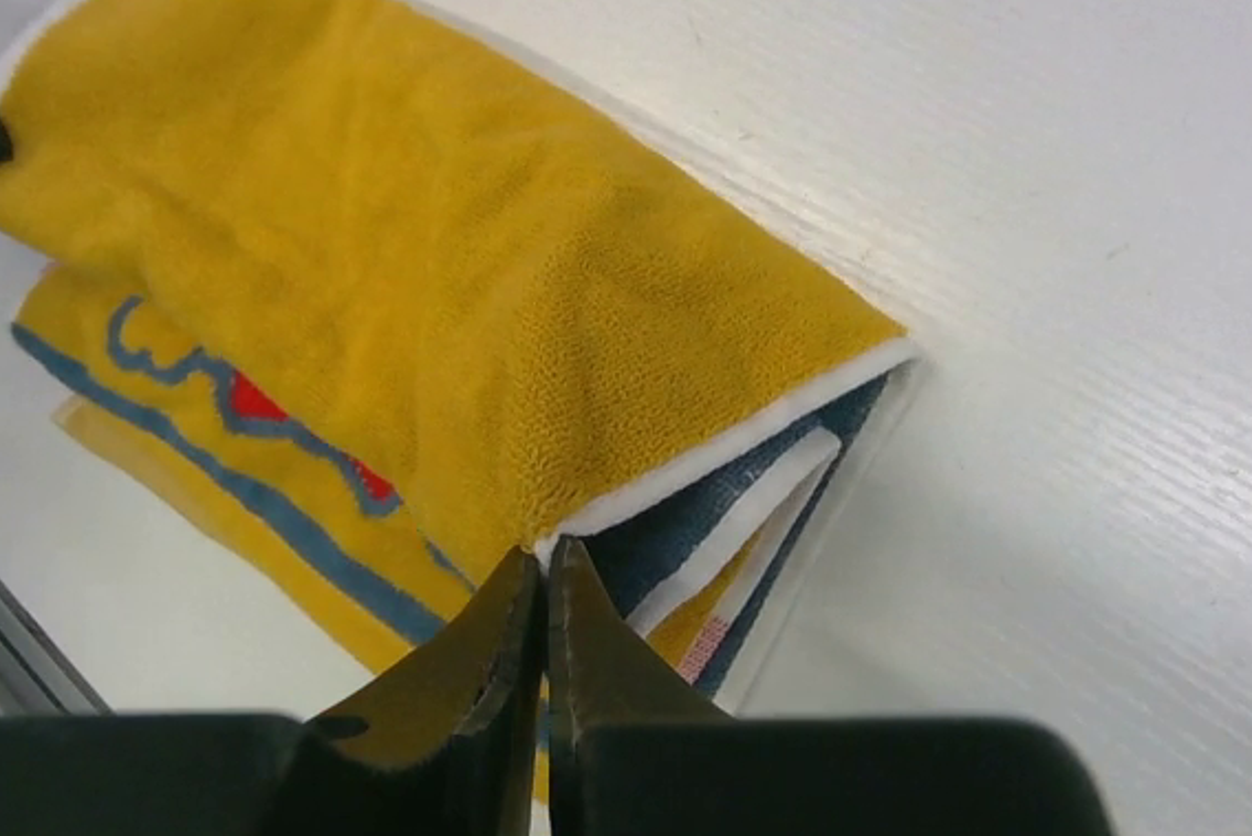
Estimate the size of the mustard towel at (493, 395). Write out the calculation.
Actual size ~ 25.7 cm
Edges: (10, 53), (785, 602)
Size in the image = sqrt((785 - 10)**2 + (602 - 53)**2) = 950 px
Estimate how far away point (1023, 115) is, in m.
0.19
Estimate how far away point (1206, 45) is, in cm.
17.2
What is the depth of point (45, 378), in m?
0.33
